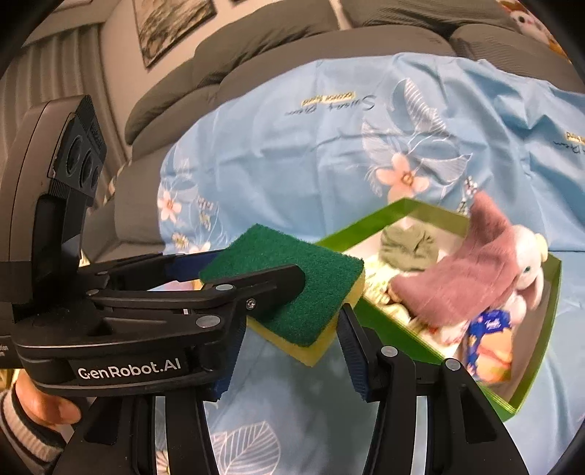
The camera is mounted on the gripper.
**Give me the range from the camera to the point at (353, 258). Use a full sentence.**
The point at (353, 258) sits 12.5 cm from the camera.

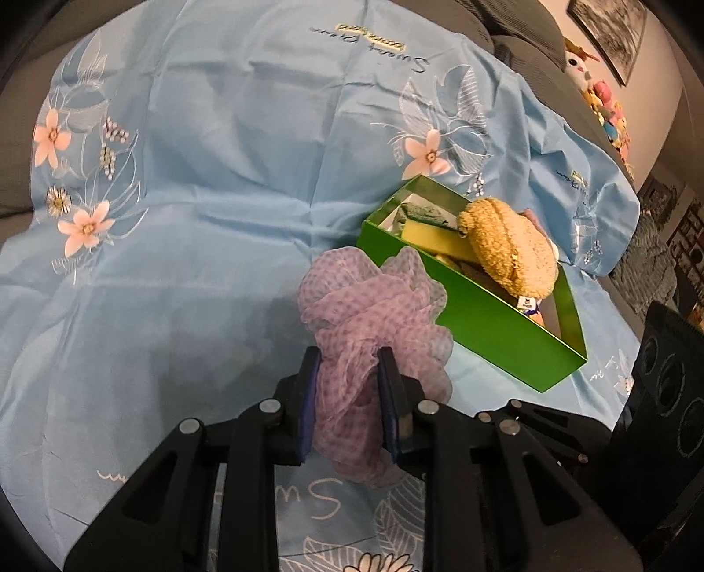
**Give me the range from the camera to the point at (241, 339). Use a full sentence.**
The point at (241, 339) sits 20.5 cm from the camera.

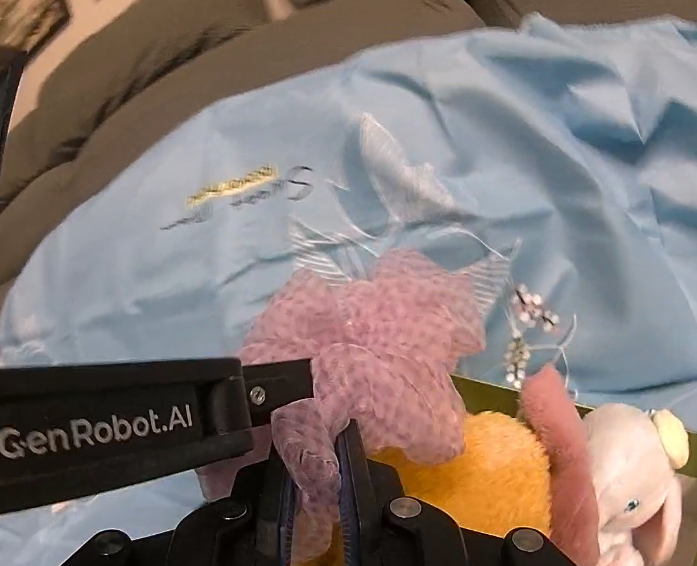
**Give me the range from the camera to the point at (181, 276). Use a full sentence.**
The point at (181, 276) sits 38.0 cm from the camera.

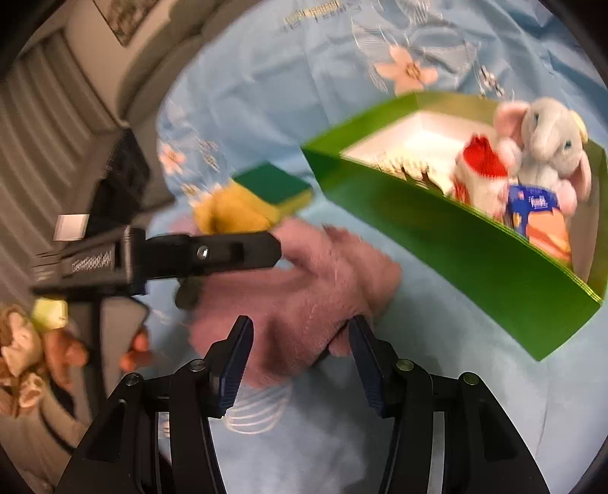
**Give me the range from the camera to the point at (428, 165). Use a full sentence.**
The point at (428, 165) sits 16.1 cm from the camera.

